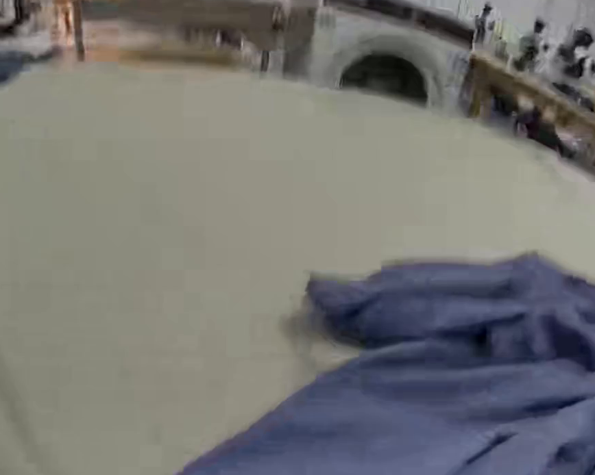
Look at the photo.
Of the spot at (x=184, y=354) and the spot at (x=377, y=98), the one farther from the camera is the spot at (x=377, y=98).
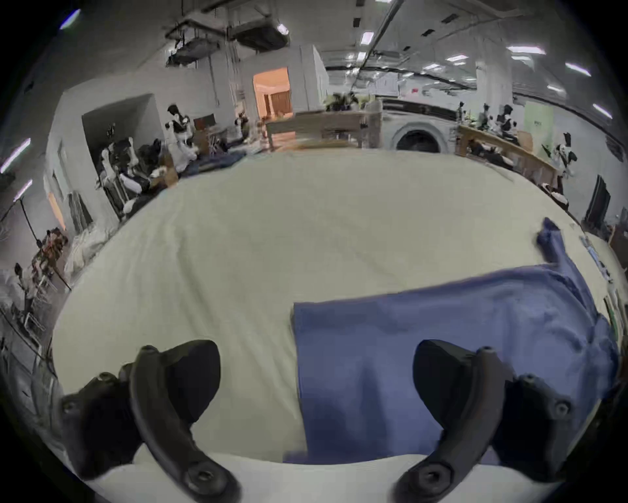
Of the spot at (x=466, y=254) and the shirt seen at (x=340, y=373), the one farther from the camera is the spot at (x=466, y=254).
